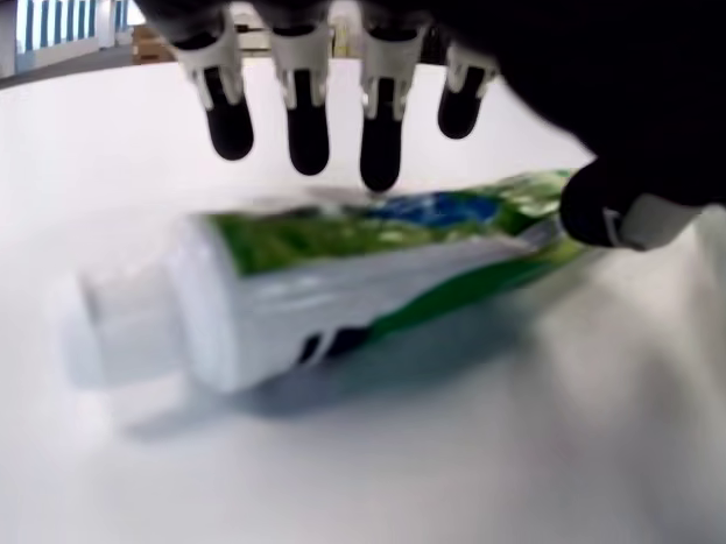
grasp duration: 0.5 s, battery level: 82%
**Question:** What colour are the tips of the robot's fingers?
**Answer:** The fingertips are black.

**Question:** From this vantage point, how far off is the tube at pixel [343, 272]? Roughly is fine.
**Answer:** 7 cm

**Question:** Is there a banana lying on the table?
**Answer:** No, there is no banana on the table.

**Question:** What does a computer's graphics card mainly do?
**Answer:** It mainly renders the images that are shown on the screen.

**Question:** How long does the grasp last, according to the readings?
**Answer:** The grasp lasts 0.5 s.

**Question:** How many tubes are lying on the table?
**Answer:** There is one tube on the table.

